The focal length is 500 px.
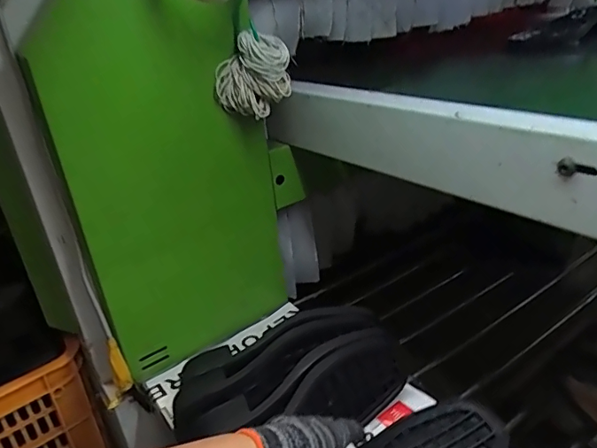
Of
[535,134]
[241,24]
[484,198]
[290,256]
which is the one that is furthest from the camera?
[290,256]

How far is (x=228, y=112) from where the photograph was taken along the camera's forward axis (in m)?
0.63

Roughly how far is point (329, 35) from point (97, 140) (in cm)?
37.7

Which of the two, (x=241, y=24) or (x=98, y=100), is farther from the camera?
(x=241, y=24)

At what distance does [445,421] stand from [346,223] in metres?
0.41

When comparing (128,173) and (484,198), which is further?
(128,173)

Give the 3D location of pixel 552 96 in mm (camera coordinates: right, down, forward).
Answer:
(461, -231, 904)

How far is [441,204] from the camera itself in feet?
3.31

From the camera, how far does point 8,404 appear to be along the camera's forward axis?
0.71 metres

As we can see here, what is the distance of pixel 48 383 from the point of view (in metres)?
0.75

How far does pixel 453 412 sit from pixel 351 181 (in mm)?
388

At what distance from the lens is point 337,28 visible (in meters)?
0.73

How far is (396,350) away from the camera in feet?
1.93

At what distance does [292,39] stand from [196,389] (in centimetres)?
46.7

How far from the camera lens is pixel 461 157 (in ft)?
1.52

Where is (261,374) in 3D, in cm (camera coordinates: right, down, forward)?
(-4.2, 17.2, 56.6)

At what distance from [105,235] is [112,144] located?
0.16m

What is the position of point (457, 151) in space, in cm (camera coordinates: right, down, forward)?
(14.9, -6.8, 46.5)

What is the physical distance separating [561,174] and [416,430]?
12.05 inches

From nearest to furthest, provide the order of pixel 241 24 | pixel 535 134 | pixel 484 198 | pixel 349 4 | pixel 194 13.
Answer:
pixel 535 134, pixel 484 198, pixel 194 13, pixel 241 24, pixel 349 4

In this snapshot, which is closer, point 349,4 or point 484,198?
point 484,198

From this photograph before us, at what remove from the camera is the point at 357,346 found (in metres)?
0.56

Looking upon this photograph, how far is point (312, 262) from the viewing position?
2.734ft
